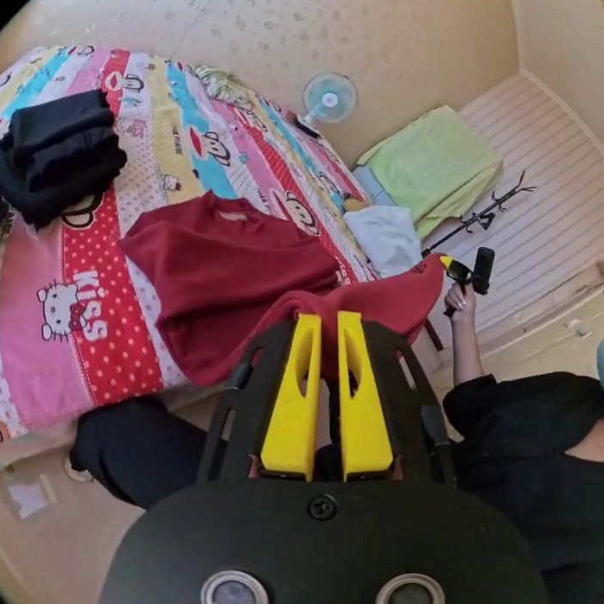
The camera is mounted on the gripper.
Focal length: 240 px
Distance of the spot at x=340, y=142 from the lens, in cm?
The spot at x=340, y=142 is at a depth of 184.0 cm.
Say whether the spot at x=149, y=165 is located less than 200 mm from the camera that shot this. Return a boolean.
false
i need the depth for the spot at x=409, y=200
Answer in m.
The spot at x=409, y=200 sits 1.860 m from the camera.
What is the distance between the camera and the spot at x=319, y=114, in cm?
The distance between the lens and the spot at x=319, y=114 is 126.5 cm.
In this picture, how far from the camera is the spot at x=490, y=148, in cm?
The spot at x=490, y=148 sits 141.6 cm from the camera.
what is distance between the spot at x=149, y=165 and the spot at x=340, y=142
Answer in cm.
The spot at x=149, y=165 and the spot at x=340, y=142 sit about 190.3 cm from each other.
